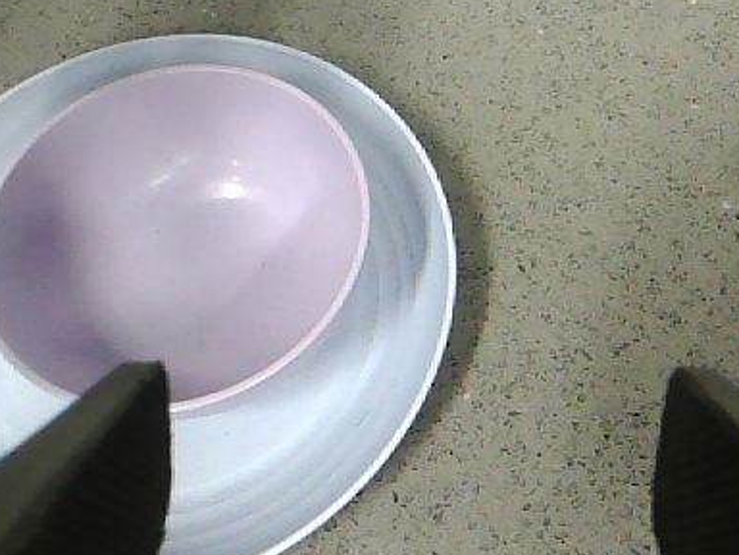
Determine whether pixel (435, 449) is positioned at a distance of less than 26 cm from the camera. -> No
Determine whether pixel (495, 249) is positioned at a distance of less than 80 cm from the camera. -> Yes
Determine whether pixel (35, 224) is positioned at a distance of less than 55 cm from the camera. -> Yes
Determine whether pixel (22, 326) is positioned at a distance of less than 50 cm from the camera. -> Yes
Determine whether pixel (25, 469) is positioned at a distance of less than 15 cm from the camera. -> Yes
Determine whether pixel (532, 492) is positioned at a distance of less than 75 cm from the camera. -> Yes
